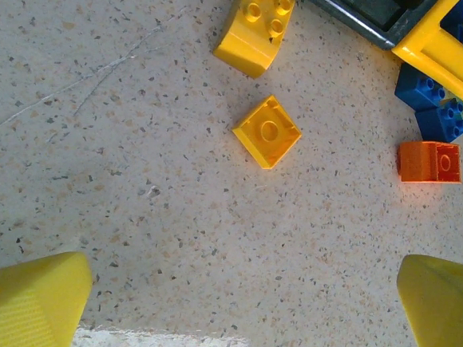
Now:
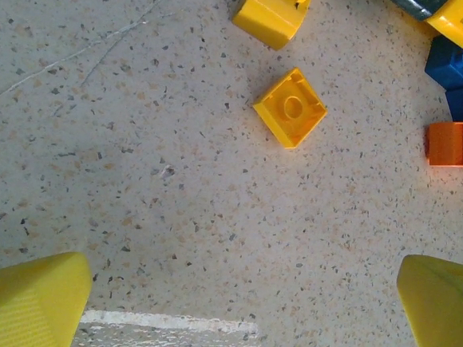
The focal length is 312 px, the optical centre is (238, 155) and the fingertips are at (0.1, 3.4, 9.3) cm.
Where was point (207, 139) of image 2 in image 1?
[190, 161]
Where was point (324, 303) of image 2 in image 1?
[303, 313]
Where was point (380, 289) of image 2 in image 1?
[357, 300]
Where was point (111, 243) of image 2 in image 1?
[100, 259]
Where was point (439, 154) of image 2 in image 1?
[410, 171]
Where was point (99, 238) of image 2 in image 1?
[89, 255]
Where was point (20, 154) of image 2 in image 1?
[17, 178]
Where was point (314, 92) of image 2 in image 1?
[288, 116]
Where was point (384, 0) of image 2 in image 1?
[353, 31]
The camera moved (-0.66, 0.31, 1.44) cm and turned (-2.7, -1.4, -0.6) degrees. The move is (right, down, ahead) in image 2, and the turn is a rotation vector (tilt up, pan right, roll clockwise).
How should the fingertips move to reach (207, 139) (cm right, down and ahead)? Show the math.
In image 1: (190, 161)
Lens distortion: small
With the camera's turn undone = (190, 161) rotated by (2.7, 1.4, 0.6) degrees = (198, 146)
Shift in x = 198 − 207 = -9 px, too small to triangulate
Depth by eye ≈ 15.8 cm
Right of the camera = (x − centre x) × depth / focal length = (207 − 238) × 15.8 / 312 = -1.6 cm
Down from the camera = (y − centre y) × depth / focal length = (139 − 155) × 15.8 / 312 = -0.8 cm
From the fingertips = (right, down, depth) − fingertips = (-1.6, -0.8, 15.8) − (0.1, 3.4, 9.3) = (-1.7, -4.2, 6.5) cm
Would the fingertips close on that exact spot? no
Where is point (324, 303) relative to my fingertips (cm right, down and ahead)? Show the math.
In image 1: (303, 313)
Lens distortion: small
With the camera's turn undone = (303, 313) rotated by (2.7, 1.4, 0.6) degrees = (308, 296)
Shift in x = 308 − 324 = -16 px
Pixels from centre = 308 − 238 = 70 px
Depth = (focal length × move right − pixels from centre × move ahead) / shift = (312 × (-0.66) − 70 × 1.44) / (-16) = (-205.92 − 100.8) / (-16) = -306.72 / (-16) = 19.2 cm
Right of the camera = (x − centre x) × depth / focal length = (324 − 238) × 19.2 / 312 = 5.3 cm
Down from the camera = (y − centre y) × depth / focal length = (303 − 155) × 19.2 / 312 = 9.1 cm
From the fingertips = (right, down, depth) − fingertips = (5.3, 9.1, 19.2) − (0.1, 3.4, 9.3) = (5.2, 5.7, 9.9) cm
Would the fingertips close on that exact spot? no
